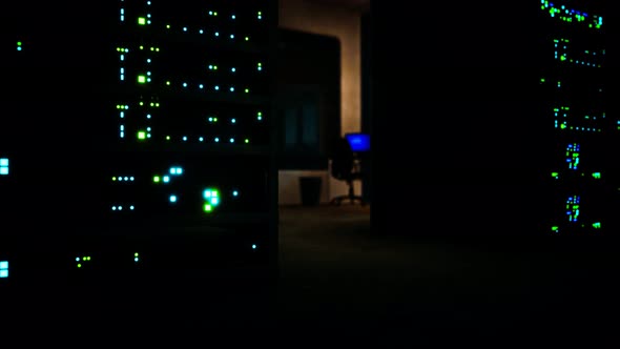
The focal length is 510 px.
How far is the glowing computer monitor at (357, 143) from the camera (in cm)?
731.6
